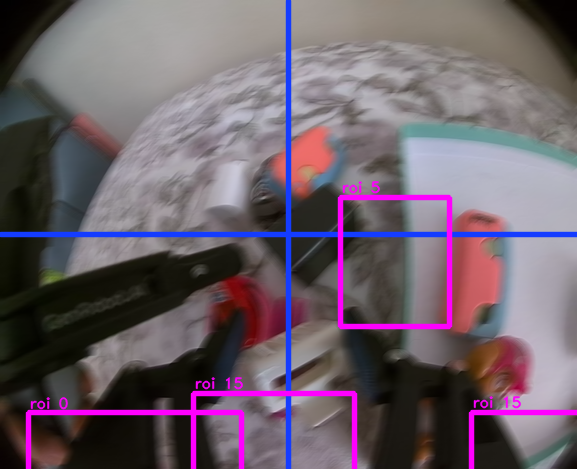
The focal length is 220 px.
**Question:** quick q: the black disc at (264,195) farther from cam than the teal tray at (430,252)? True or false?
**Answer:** true

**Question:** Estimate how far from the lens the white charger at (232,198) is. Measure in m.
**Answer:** ~0.146 m

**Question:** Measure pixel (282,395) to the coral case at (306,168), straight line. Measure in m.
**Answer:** ~0.133 m

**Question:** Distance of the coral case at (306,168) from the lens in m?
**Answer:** ~0.137 m

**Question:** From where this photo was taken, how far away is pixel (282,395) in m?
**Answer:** ~0.095 m

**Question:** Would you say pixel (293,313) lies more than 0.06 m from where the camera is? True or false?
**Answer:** true

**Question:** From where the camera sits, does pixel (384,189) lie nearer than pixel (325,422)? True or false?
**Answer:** false

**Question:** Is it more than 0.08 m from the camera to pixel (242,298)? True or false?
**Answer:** true

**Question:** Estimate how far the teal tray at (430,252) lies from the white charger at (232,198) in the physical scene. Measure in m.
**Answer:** ~0.134 m

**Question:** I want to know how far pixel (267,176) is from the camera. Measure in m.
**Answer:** ~0.134 m

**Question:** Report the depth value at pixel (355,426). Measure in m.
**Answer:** ~0.101 m

